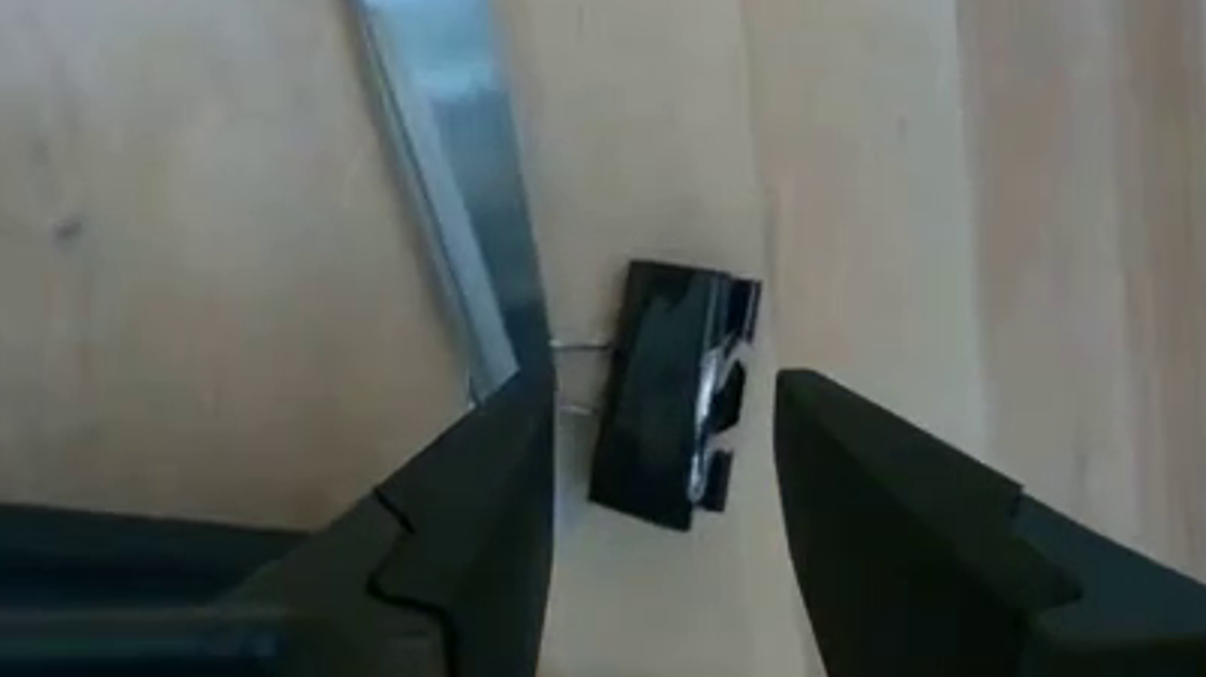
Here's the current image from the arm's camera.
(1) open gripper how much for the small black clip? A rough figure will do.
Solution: Approximately 2cm.
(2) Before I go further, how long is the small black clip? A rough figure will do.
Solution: close to 3cm
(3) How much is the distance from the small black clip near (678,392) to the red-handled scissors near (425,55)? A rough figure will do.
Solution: Around 5cm.
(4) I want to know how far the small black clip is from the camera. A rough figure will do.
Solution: I'd estimate 12cm.
